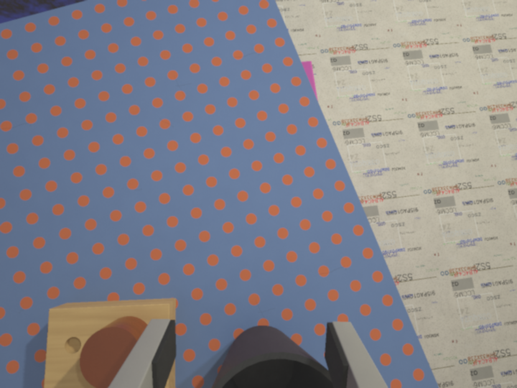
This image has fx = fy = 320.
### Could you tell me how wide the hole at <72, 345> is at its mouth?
approximately 1 cm

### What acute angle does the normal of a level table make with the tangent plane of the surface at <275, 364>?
approximately 90°

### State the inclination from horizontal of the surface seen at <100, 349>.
approximately 0°

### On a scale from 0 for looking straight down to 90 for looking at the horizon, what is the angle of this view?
approximately 10°

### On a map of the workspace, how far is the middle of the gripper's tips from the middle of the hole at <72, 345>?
approximately 12 cm

